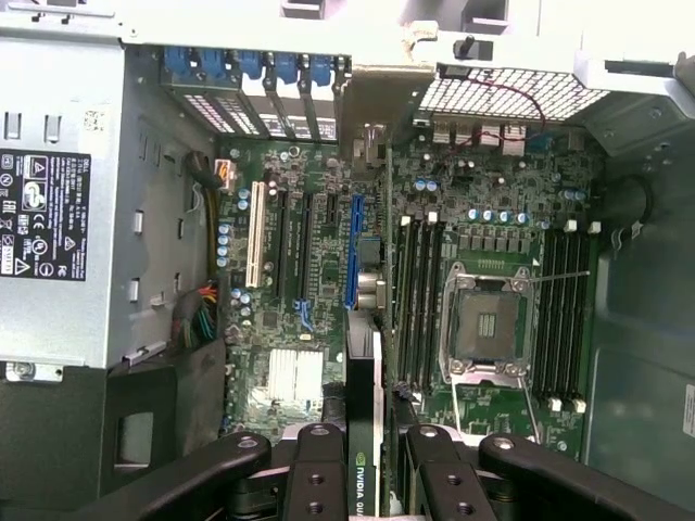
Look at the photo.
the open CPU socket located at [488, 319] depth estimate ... 36 centimetres
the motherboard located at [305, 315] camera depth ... 35 centimetres
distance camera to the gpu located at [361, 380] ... 13 centimetres
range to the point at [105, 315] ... 21 centimetres
